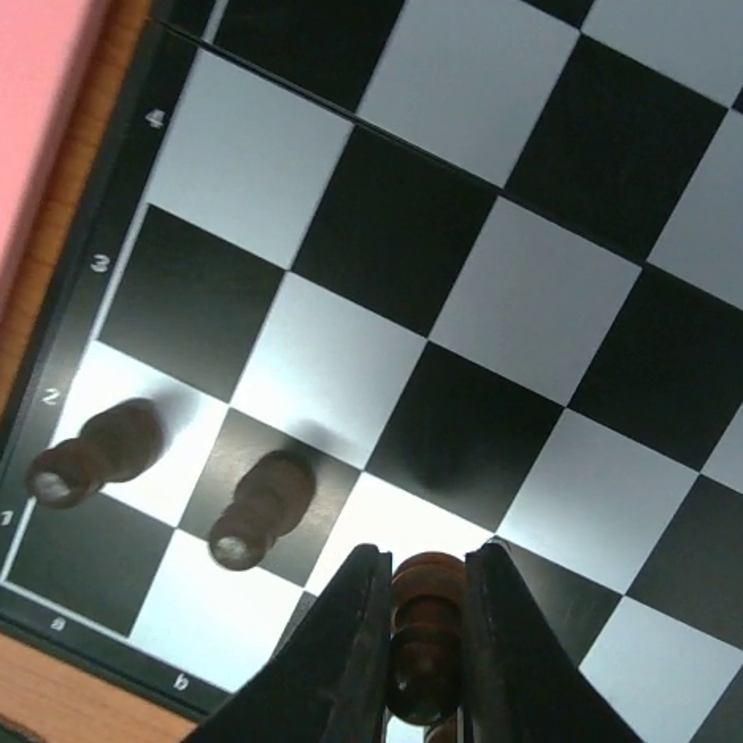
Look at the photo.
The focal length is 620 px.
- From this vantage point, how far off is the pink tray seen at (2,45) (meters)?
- Approx. 0.133 m
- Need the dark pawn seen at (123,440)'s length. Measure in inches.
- Approx. 1.1 in
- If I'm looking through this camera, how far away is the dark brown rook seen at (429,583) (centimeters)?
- Approx. 9.5 cm
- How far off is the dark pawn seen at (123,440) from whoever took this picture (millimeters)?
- Approx. 124 mm
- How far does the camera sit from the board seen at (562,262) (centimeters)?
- Approx. 12.3 cm
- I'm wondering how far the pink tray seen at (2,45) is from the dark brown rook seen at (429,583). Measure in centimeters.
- Approx. 14.3 cm
